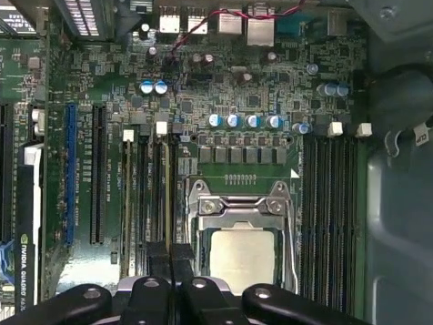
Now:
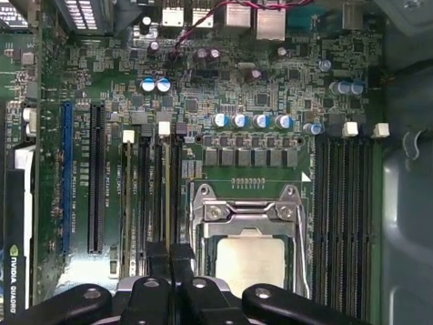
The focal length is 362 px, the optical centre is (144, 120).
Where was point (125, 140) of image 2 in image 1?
[125, 139]
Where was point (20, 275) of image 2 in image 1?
[29, 261]
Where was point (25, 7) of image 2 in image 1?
[35, 18]
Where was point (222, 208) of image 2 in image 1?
[216, 203]
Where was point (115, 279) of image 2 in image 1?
[115, 269]
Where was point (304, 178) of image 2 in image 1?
[293, 175]
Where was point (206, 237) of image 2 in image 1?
[200, 229]
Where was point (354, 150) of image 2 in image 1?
[340, 149]
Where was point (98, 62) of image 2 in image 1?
[100, 66]
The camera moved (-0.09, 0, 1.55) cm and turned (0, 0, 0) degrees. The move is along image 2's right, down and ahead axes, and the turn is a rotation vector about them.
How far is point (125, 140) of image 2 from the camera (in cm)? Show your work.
Match in image 1: (125, 139)
Lens distortion: small
Without the rotation = (125, 139) rotated by (0, 0, 0) degrees = (125, 139)
Disparity in y = 139 - 140 = -1 px, too small to triangulate
Depth by eye ~ 20.7 cm
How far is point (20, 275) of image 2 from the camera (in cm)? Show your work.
Match in image 1: (29, 261)
Lens distortion: small
Without the rotation = (29, 261) rotated by (0, 0, 0) degrees = (29, 261)
Disparity in y = 261 - 275 = -14 px
Pixels from centre = 261 - 120 = 141 px
Depth = (focal length * move down - pixels from centre * move ahead) / disparity = (362 * 0 - 141 * 1.55) / (-14) = (0 - 218.55) / (-14) = -218.55 / (-14) = 15.6 cm
